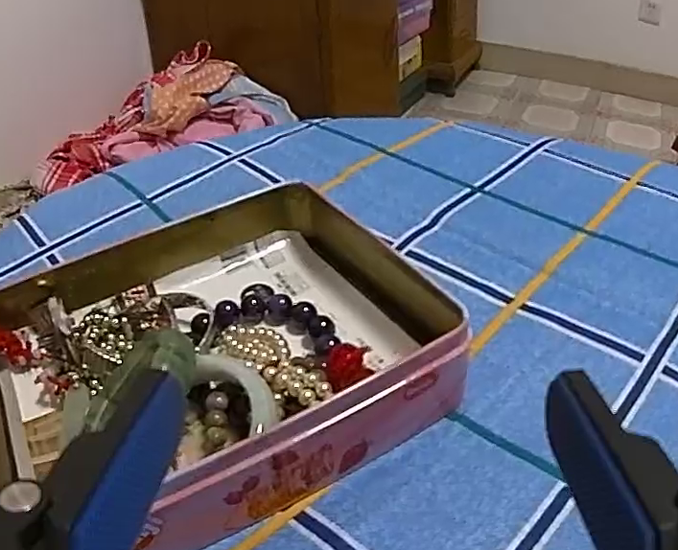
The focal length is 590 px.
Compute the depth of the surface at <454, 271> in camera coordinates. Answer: 32.0 cm
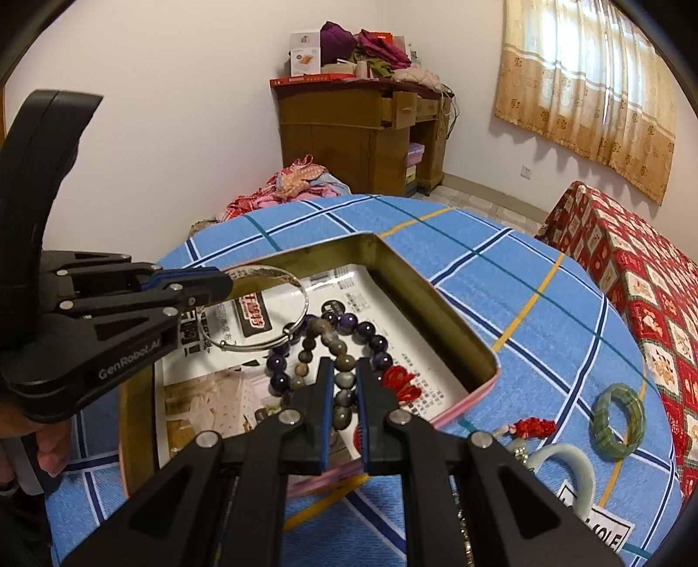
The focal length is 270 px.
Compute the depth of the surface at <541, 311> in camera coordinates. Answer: 19.2 cm
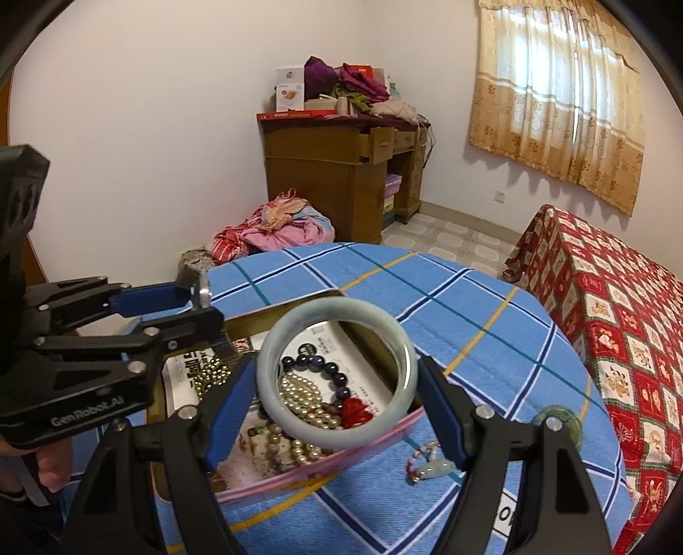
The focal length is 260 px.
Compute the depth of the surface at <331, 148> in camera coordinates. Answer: 104.2 cm
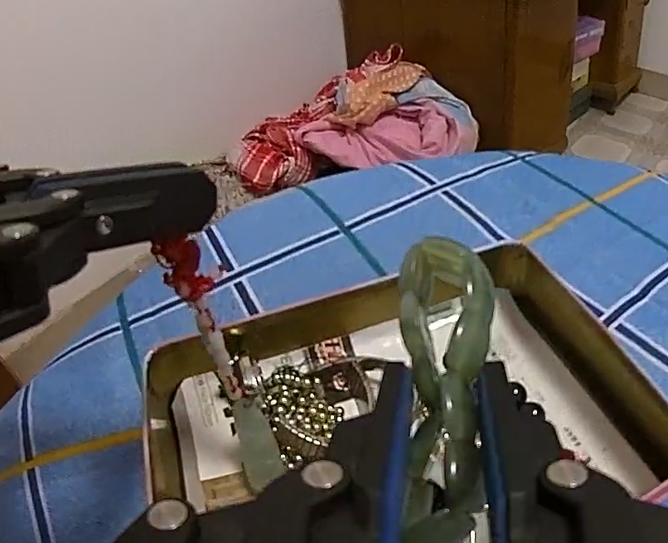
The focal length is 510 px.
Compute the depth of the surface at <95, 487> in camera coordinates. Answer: 21.4 cm
